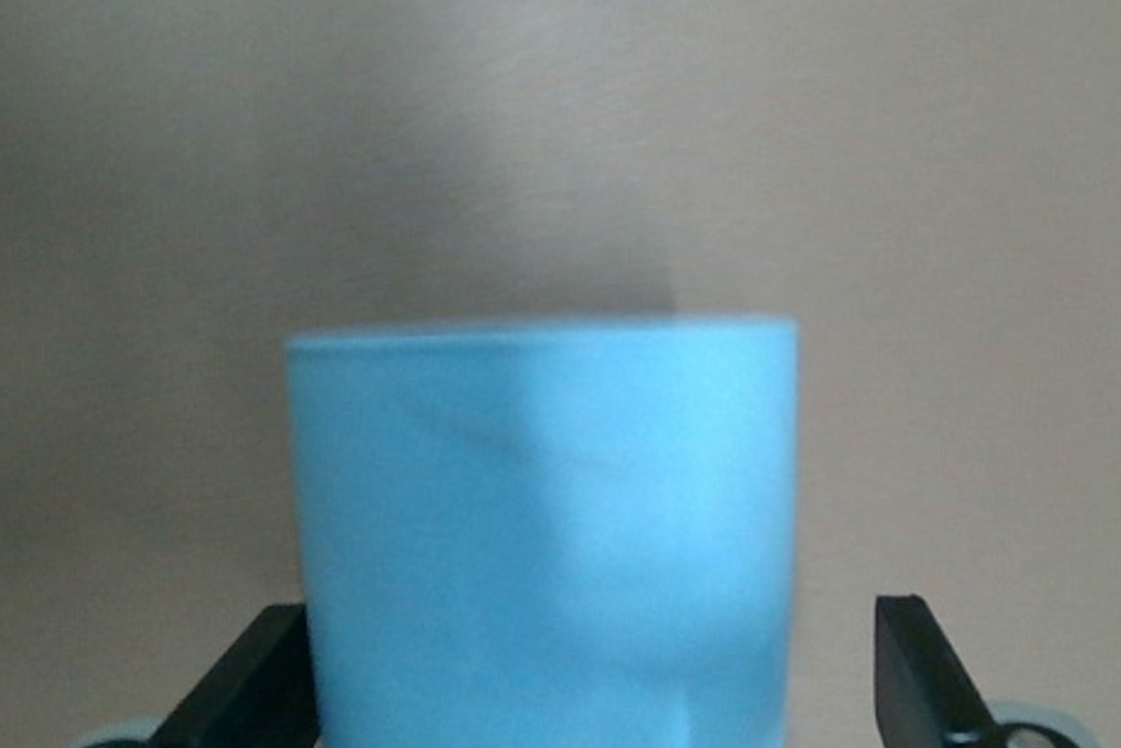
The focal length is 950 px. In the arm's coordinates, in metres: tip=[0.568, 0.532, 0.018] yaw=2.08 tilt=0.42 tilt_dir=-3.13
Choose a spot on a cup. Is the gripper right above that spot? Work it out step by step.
Cup: at (548, 570)
Where the gripper would land: (600, 650)
Error right in the image ≈ -0.014 m
Error up in the image ≈ 0.015 m
Image right, in the arm's axes = (cos(yaw), sin(yaw)) = (cos(2.08), sin(2.08)) = (-0.487, 0.873)
Image up, in the arm's axes = (-sin(yaw), cos(yaw)) = (-0.873, -0.487)
Move = error right × image right + error up × image up = -0.014 × (-0.487, 0.873) + 0.015 × (-0.873, -0.487) = (-0.006, -0.020) m
Target = tip + move = (0.568, 0.532) + (-0.006, -0.020) = (0.562, 0.512) m
Distance to move = √((-0.006)² + (-0.020)²) = 0.021 m
Lined up (within 0.02 m)? 0.021 ≥ 0.02, so no
